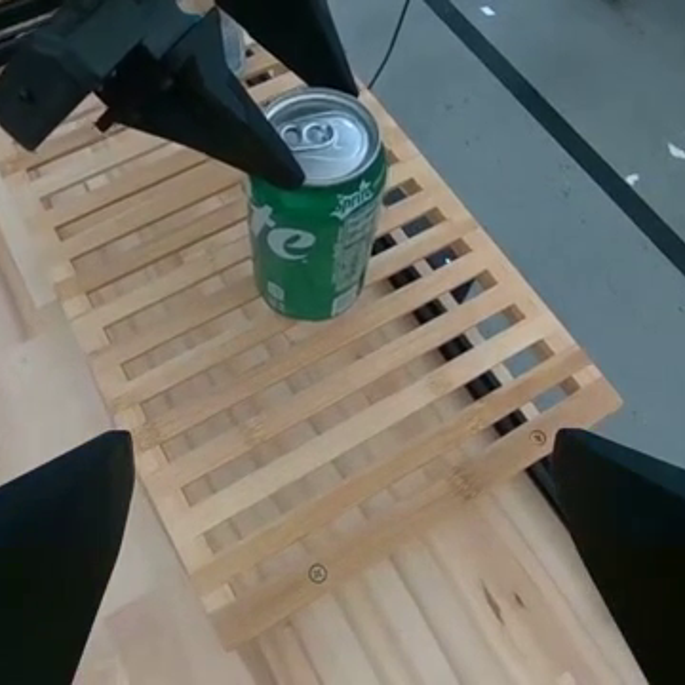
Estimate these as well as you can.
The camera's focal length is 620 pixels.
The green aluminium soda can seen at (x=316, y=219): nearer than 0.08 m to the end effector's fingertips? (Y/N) N
